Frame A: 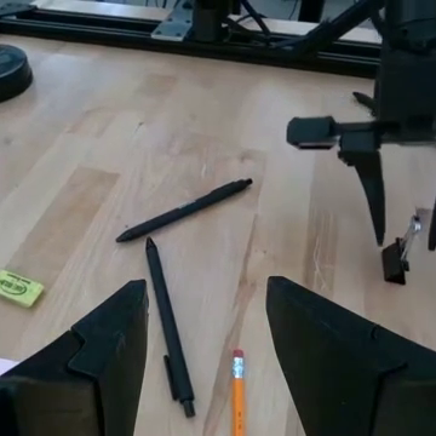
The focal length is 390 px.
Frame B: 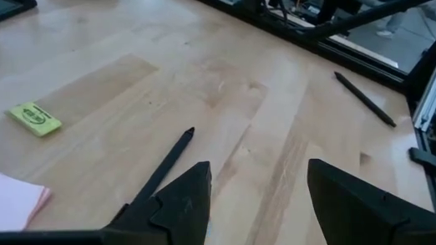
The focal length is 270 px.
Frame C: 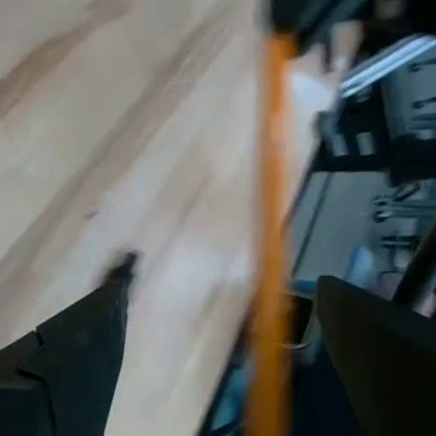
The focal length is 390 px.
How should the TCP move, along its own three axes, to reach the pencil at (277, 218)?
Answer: Right by 0.012 m; up by 0.024 m; back by 0.008 m.
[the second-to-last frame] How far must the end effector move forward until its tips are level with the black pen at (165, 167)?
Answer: 0.113 m.
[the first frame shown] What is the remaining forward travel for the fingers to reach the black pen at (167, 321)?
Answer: 0.142 m.
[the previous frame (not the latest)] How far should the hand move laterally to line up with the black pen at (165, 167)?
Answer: Left by 0.070 m.
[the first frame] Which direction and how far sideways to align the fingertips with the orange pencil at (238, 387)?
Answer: Right by 0.034 m.
